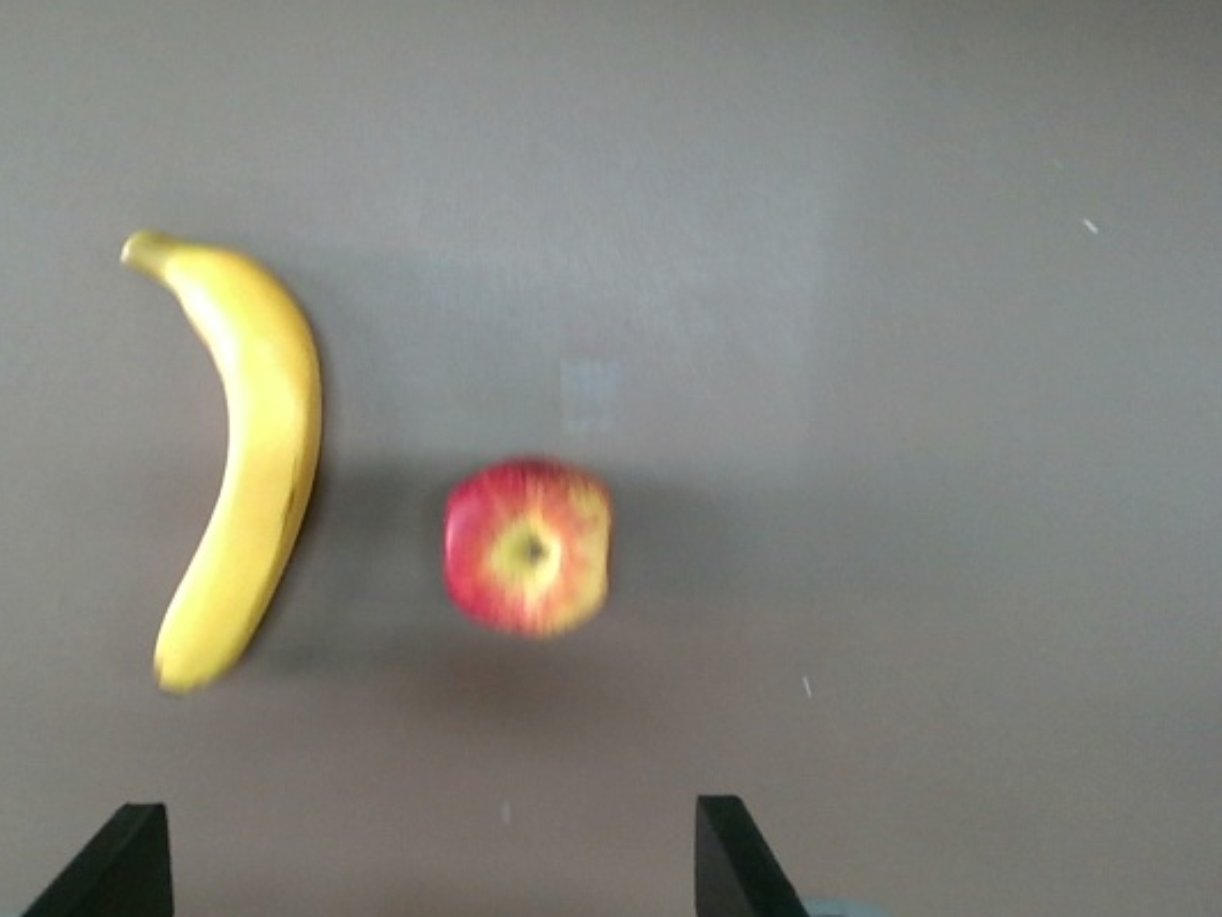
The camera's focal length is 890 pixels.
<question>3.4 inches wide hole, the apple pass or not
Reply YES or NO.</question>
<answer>YES</answer>
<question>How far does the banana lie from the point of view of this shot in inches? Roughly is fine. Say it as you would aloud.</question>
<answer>thirteen inches</answer>
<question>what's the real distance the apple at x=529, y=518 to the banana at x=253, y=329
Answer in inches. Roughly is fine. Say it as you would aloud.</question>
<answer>five inches</answer>
